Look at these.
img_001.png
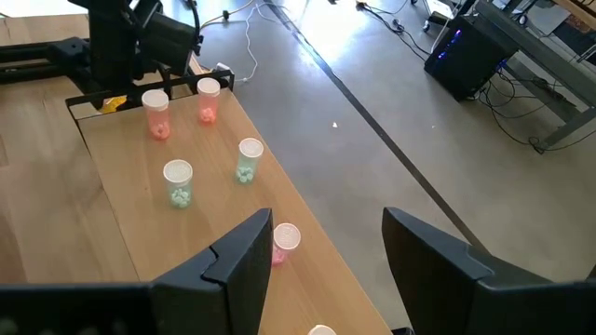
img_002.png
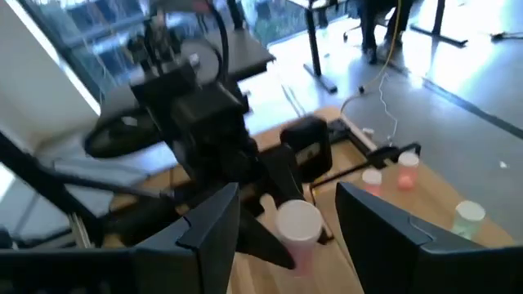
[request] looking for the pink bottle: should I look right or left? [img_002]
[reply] right
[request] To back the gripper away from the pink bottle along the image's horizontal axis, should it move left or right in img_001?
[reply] right
